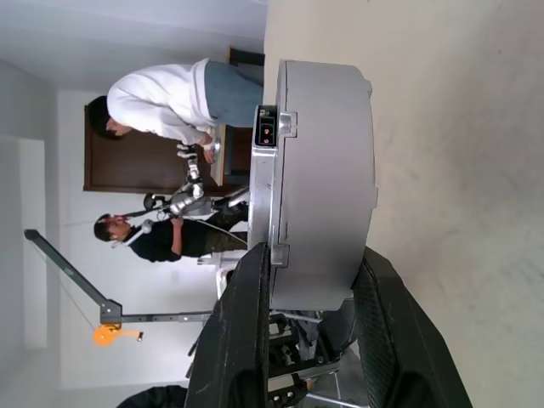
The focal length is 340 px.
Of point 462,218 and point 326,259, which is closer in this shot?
point 326,259

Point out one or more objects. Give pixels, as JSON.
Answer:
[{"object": "dark brown door", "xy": [128, 166]}]

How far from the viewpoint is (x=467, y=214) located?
0.17 meters

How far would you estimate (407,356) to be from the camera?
0.06 metres

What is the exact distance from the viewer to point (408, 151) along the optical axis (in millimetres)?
222

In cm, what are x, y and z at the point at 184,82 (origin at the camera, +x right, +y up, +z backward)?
(-31.5, 43.6, -125.7)

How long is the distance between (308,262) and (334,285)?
1.1 centimetres

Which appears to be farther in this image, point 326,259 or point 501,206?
point 501,206

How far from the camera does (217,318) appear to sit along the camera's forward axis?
0.224 feet

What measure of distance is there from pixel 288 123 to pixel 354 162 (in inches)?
0.76

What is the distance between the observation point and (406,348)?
0.212ft

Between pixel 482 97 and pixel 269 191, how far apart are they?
135 millimetres

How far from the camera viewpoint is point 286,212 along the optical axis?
8.3 cm

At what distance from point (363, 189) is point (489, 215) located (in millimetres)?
115

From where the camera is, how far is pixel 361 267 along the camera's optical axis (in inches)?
3.38

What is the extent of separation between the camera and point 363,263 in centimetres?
8.6

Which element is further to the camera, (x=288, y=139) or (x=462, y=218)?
(x=462, y=218)

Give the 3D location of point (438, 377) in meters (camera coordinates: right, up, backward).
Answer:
(0.031, -0.032, -0.060)
